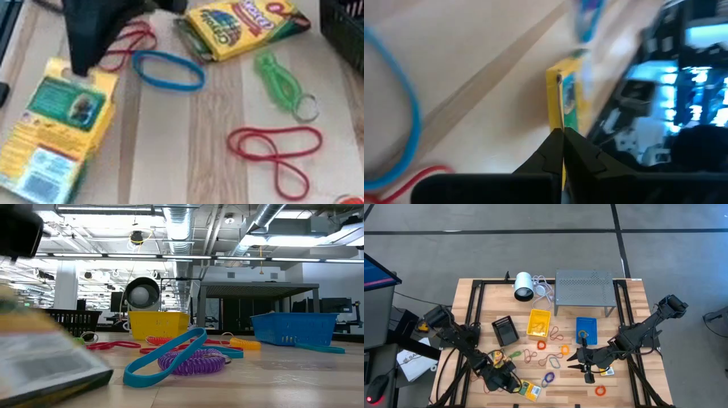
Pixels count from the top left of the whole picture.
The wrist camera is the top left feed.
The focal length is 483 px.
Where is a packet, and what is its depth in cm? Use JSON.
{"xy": [50, 133], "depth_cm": 38.0}
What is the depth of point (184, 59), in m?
0.457
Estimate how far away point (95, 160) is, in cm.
39.7
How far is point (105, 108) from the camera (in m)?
0.382
